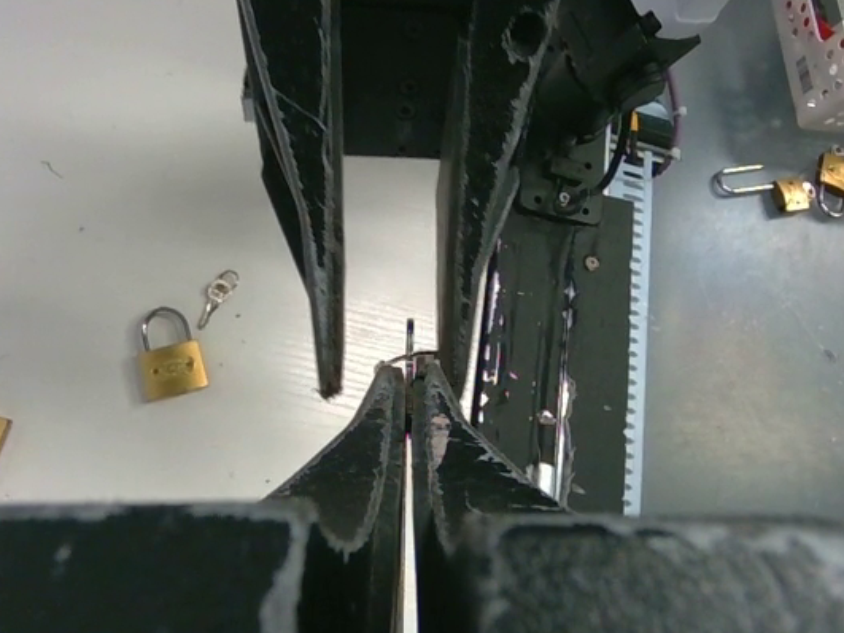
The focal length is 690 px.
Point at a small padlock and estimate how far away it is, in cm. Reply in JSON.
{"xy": [172, 363], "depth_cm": 42.9}
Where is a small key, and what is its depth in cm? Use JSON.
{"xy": [223, 285], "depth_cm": 45.9}
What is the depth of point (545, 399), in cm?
49.4
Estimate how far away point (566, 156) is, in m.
0.54
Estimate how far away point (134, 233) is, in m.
0.46
